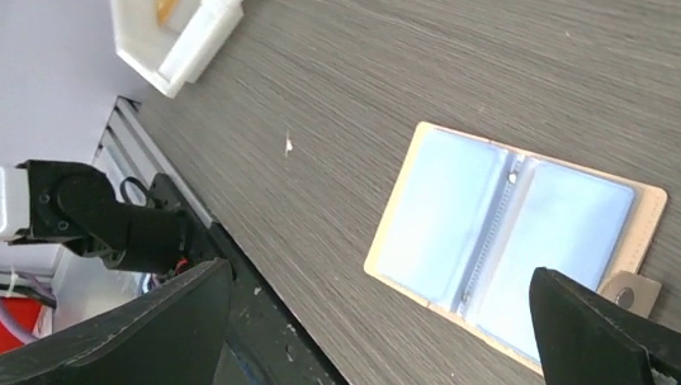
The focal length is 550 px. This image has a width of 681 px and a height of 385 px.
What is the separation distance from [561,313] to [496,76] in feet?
0.74

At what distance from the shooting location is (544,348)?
5.20 inches

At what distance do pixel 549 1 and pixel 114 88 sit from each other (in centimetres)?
61.4

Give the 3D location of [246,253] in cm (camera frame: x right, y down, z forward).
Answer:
(-7.9, 5.3, 47.4)

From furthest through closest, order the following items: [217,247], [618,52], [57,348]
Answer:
[217,247], [618,52], [57,348]

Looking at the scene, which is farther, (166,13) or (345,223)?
(166,13)

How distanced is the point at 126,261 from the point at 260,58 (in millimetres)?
218

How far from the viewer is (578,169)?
26.8 centimetres

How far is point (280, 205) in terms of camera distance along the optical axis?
1.486ft

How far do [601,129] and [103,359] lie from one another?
0.25 metres

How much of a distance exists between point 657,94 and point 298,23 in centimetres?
31.9

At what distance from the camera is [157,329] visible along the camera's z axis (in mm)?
108

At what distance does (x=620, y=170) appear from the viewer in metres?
0.25

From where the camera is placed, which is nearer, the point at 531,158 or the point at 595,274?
the point at 595,274

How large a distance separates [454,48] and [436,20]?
0.095 feet

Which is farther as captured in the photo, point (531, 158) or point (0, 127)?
point (0, 127)

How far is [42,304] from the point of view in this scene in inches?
31.45

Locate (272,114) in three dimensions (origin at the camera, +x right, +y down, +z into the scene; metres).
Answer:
(-0.059, -0.067, 0.488)

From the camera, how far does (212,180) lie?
0.54m

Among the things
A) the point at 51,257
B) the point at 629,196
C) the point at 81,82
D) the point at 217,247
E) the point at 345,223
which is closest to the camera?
the point at 629,196

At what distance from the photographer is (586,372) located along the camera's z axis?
0.10 m

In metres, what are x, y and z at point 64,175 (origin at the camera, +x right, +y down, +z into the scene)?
(-0.221, -0.013, 0.460)

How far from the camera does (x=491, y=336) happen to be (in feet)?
0.91
